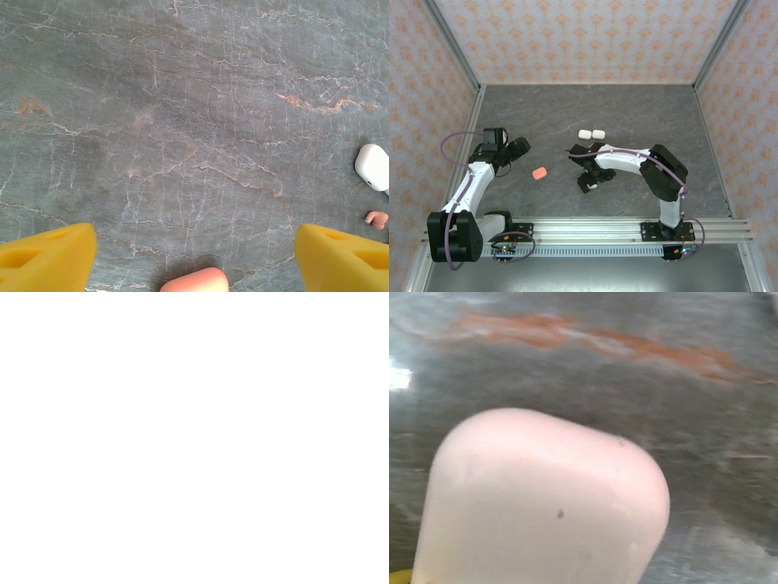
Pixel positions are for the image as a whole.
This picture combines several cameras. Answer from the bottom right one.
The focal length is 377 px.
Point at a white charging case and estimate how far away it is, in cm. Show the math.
Pixel: (536, 540)
Edges: (423, 517), (643, 569)
Size in the image = √((643 − 423)² + (569 − 517)²) = 226 px
Actual size ≈ 4.1 cm
Distance from the camera = focal length × actual size / size in the image = 377 × 4.1 / 226 = 6.8 cm
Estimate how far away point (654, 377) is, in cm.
7.3
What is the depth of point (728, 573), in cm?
9.9
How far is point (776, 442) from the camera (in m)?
0.082
